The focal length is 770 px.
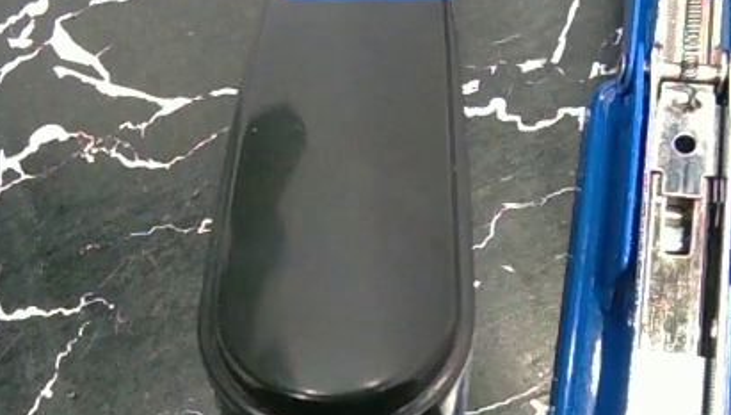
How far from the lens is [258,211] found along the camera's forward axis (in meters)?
0.080

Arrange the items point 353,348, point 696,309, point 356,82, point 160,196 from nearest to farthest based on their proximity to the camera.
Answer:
point 353,348
point 356,82
point 696,309
point 160,196

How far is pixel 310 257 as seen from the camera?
0.076 metres

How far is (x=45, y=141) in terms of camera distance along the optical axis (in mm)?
194

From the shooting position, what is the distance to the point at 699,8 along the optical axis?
0.150 meters

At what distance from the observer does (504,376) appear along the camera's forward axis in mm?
158

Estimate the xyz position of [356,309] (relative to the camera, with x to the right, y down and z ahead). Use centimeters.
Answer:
(-0.1, 1.0, 7.2)

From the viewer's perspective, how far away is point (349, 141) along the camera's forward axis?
8.5cm

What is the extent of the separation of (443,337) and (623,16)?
0.125 metres

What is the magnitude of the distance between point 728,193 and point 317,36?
0.083 meters

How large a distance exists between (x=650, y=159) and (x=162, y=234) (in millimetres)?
108

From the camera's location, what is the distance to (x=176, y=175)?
185 millimetres

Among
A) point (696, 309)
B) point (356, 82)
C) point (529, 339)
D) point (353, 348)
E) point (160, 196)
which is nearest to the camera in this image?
point (353, 348)

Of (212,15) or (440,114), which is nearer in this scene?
(440,114)

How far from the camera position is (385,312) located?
0.072 m

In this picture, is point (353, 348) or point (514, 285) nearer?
point (353, 348)

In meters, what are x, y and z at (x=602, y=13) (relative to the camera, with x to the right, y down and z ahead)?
(0.054, -0.044, 0.179)

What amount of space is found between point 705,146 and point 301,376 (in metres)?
0.102

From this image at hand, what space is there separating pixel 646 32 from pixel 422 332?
0.105m

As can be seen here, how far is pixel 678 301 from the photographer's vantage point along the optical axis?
131 mm

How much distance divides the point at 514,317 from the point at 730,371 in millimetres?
46

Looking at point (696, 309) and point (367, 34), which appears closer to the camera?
point (367, 34)

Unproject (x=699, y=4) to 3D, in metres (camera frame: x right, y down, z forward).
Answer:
(0.065, -0.039, 0.151)
